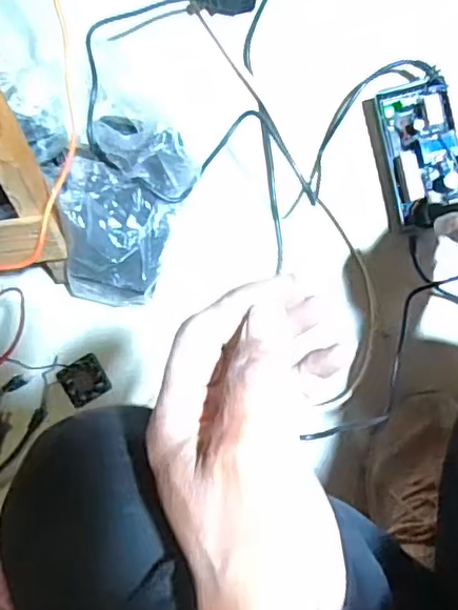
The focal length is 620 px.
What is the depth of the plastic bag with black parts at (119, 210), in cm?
65.4
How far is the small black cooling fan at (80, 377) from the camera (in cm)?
72.7
